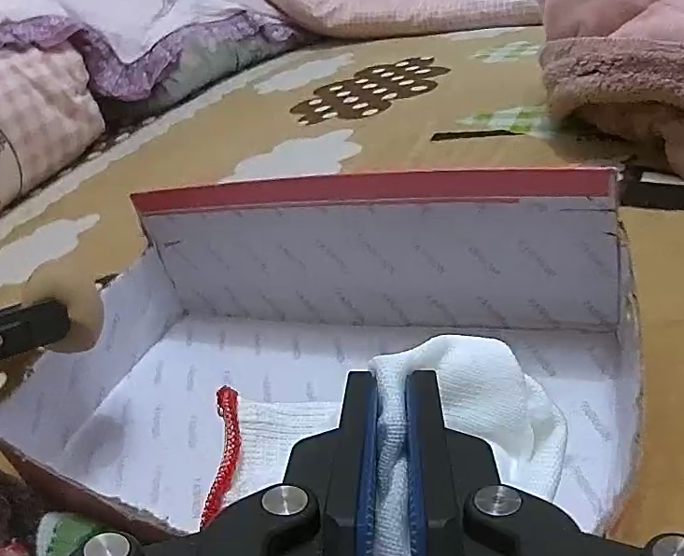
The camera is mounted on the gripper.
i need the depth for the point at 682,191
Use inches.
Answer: 13.4 inches.
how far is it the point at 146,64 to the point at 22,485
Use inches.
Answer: 35.3 inches.
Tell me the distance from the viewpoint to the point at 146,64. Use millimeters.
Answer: 955 millimeters.
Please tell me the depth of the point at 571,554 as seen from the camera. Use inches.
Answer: 2.6 inches.
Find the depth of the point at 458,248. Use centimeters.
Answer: 26.0 centimeters.
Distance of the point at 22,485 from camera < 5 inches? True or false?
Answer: False.
